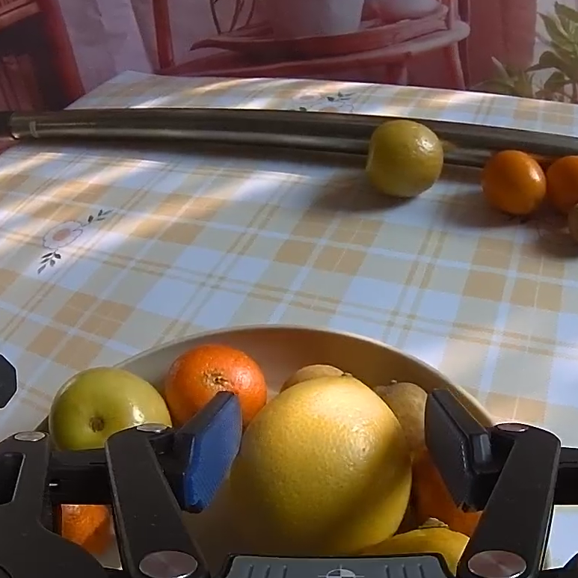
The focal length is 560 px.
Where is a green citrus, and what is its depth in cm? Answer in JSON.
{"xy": [404, 159], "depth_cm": 31.9}
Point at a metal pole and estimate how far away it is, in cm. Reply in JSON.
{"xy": [225, 123], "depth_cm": 40.7}
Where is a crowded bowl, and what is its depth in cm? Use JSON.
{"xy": [329, 342], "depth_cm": 22.5}
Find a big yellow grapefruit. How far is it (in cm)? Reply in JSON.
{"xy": [321, 473], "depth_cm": 11.6}
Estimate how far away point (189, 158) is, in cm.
41.6
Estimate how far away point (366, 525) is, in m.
0.11
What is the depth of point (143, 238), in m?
0.34
